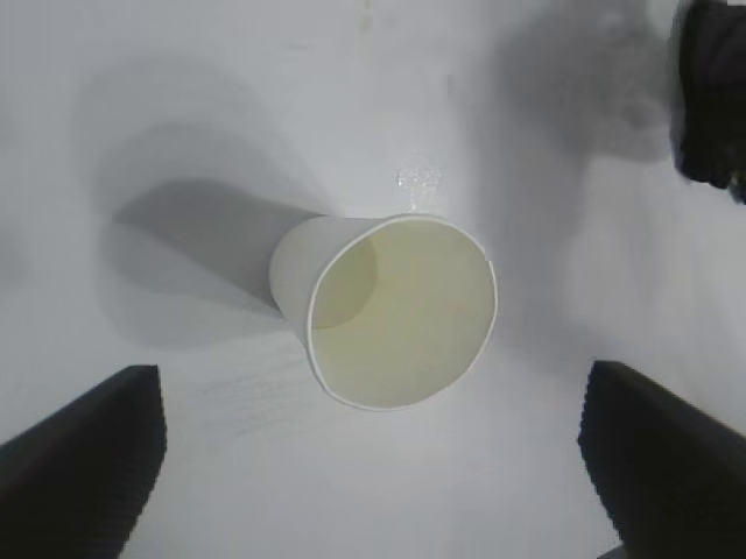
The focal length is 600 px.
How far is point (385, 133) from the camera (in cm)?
26.2
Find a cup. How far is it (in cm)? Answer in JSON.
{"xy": [387, 299], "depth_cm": 26.6}
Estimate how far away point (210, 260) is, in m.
0.237
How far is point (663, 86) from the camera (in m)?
0.322
